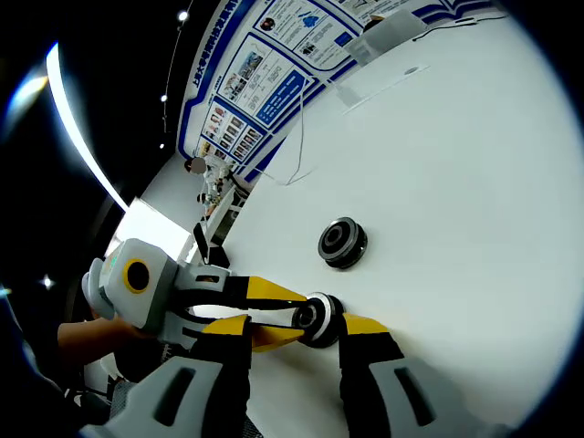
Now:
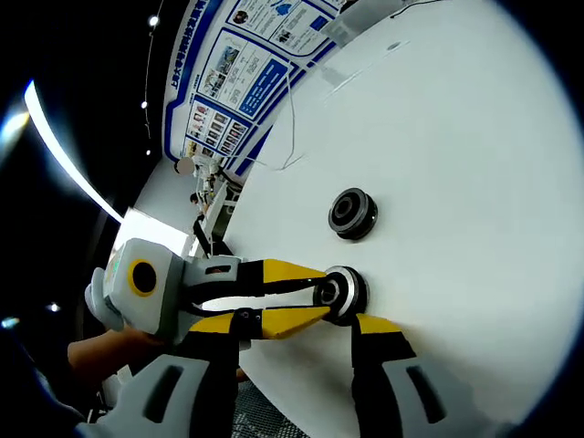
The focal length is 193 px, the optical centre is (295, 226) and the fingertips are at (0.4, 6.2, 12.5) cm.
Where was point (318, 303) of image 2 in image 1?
[296, 325]
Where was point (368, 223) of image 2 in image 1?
[355, 253]
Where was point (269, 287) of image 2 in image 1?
[252, 303]
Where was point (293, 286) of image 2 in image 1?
[274, 306]
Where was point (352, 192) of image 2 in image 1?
[344, 221]
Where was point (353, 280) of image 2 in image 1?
[330, 308]
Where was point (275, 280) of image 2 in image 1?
[257, 297]
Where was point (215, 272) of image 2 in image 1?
[205, 280]
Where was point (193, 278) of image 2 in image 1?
[184, 283]
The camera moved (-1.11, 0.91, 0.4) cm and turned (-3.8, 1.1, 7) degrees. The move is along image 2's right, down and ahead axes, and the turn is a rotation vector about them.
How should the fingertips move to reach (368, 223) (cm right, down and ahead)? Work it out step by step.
Match in image 1: (355, 253)
Lens distortion: too large to triangulate
Depth ≈ 14.5 cm
Right of the camera ≈ 5.7 cm
Down from the camera ≈ -0.2 cm
Offset = (right, down, depth) - fingertips = (5.7, -0.2, 14.5) - (0.4, 6.2, 12.5) = (5.3, -6.4, 2.0) cm
If I closed now, would that point be between the fingertips? no
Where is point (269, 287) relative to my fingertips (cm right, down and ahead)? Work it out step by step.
Match in image 1: (252, 303)
Lens distortion: too large to triangulate
Depth ≈ 13.8 cm
Right of the camera ≈ -1.9 cm
Down from the camera ≈ 4.6 cm
Offset = (right, down, depth) - fingertips = (-1.9, 4.6, 13.8) - (0.4, 6.2, 12.5) = (-2.3, -1.6, 1.3) cm
If I closed now, would that point be between the fingertips? maybe
